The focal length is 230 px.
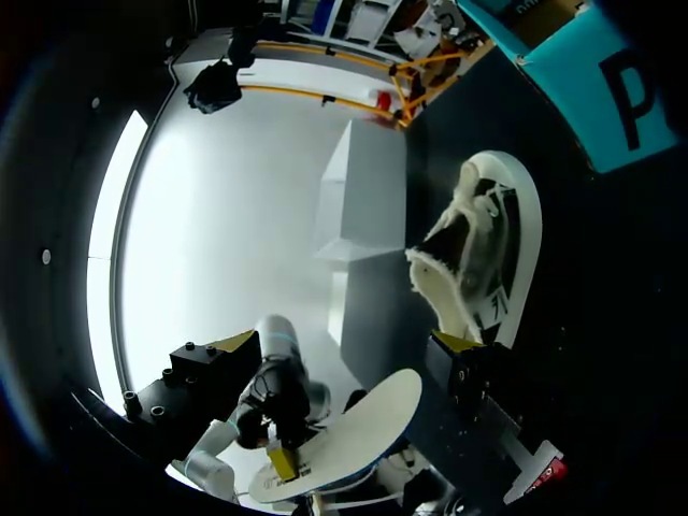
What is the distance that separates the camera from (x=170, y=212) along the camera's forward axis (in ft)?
4.57

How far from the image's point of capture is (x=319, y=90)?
1893mm

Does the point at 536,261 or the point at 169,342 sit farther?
the point at 169,342

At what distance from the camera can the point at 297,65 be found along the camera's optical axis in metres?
1.52

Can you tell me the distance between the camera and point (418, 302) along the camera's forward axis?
1.279ft

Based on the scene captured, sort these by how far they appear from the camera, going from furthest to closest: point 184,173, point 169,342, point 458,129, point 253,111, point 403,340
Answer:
point 253,111 > point 184,173 > point 169,342 > point 403,340 > point 458,129

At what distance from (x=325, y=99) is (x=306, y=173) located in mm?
629

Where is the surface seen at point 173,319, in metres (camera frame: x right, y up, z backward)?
(-1.331, -0.496, -1.342)

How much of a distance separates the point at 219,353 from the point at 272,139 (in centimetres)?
194.6

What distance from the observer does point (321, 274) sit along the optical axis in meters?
1.67

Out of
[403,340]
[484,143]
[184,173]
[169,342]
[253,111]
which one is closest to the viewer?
[484,143]

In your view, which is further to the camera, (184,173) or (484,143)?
(184,173)

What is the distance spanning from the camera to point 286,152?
1.67 metres

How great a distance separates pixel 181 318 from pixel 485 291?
6.154 feet

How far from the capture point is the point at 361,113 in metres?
1.89

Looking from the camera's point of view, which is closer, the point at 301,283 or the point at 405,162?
the point at 405,162

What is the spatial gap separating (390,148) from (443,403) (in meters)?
0.52

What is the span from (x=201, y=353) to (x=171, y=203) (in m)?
1.94

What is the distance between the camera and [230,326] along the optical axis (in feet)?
4.78

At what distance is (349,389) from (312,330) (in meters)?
0.61

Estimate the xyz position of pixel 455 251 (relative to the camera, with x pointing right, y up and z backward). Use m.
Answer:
(0.096, 0.004, -0.182)

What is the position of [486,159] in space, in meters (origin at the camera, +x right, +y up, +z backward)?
(0.151, 0.103, -0.193)

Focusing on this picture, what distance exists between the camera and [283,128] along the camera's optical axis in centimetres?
167.6
